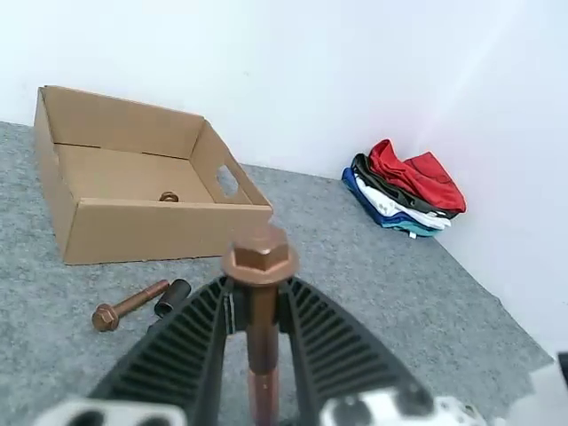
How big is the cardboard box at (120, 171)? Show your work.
True size ≈ 20.1 cm
Endpoints: (40, 176), (239, 165)
Size in pixels = √((239 − 40)² + (176 − 165)²) = 199 px
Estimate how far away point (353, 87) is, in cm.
64.9
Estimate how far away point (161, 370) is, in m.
0.087
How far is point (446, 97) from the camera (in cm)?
77.2
